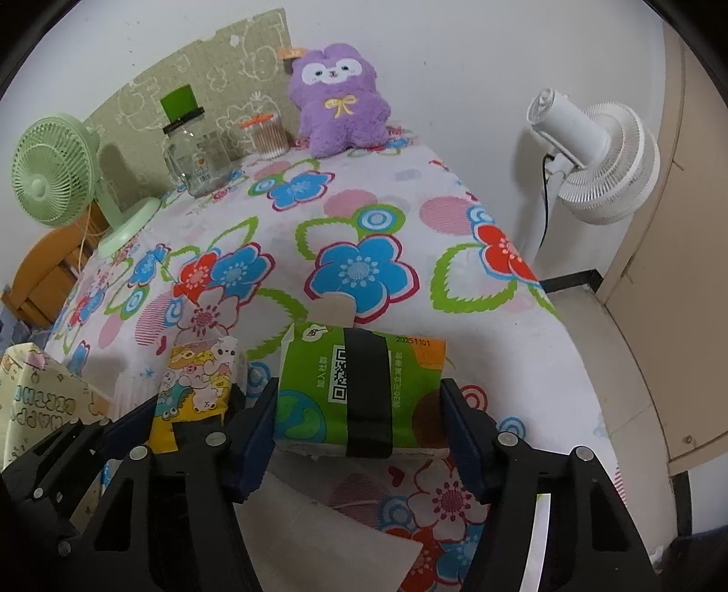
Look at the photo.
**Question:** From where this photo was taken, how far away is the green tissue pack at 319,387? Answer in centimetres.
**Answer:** Its depth is about 10 cm.

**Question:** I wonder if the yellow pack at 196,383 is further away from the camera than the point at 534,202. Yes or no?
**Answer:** No.

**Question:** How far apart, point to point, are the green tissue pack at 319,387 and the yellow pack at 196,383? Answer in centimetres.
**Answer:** Best guess: 8 cm.

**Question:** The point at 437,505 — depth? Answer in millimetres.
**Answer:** 105 mm.

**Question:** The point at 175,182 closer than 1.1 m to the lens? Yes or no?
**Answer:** Yes.

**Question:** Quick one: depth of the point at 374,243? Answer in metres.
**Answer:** Approximately 0.22 m.

